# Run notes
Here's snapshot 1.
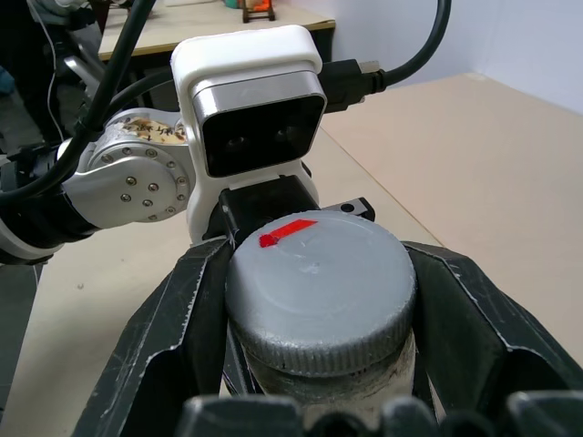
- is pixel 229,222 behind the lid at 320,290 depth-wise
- yes
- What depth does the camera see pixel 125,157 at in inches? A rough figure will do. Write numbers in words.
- seven inches
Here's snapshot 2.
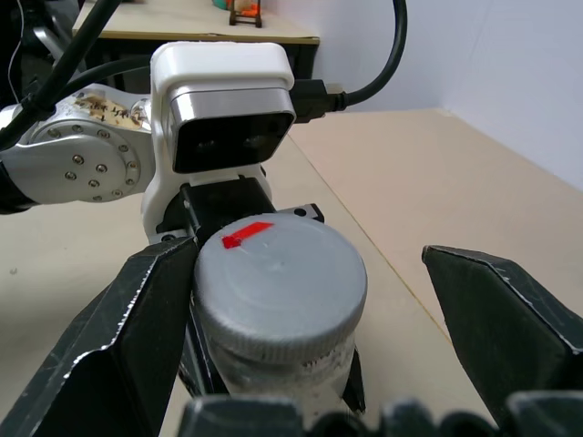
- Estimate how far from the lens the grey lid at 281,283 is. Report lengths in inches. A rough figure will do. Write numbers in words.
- four inches
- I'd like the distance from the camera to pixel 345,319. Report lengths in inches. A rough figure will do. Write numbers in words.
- three inches
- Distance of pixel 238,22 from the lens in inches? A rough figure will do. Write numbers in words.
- fifty-three inches
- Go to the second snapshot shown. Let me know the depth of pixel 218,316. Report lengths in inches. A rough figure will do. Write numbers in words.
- three inches
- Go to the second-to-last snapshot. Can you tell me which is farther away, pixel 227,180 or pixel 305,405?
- pixel 227,180
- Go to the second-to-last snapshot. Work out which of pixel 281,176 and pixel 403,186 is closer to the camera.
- pixel 281,176
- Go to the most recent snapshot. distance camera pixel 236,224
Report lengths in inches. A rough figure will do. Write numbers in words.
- four inches
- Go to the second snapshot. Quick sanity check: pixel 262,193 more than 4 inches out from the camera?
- yes
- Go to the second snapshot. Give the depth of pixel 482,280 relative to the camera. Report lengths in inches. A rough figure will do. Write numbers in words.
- three inches
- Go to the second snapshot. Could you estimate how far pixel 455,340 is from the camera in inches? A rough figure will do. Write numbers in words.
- three inches
